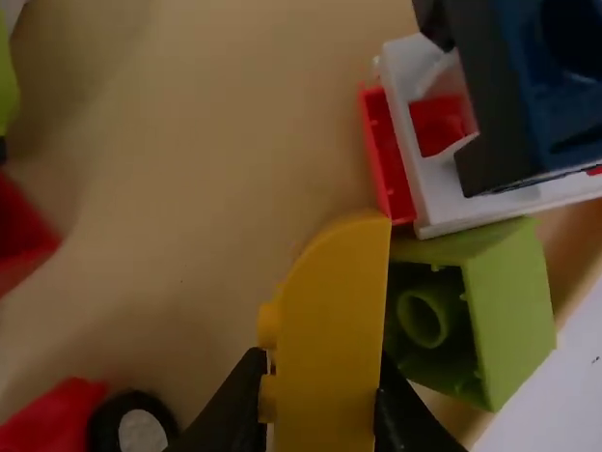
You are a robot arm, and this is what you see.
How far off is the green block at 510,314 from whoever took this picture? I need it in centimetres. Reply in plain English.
The green block at 510,314 is at a depth of 7.5 cm.
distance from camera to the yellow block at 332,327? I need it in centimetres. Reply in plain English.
Relative to the camera, the yellow block at 332,327 sits at a depth of 6.7 cm.
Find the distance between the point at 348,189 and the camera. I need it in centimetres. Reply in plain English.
The point at 348,189 is at a depth of 9.9 cm.
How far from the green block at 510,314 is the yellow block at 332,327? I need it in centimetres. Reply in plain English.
A string stretched from the yellow block at 332,327 to the green block at 510,314 would measure 3.8 cm.
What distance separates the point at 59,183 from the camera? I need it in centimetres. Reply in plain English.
The scene depth at the point at 59,183 is 10.3 cm.
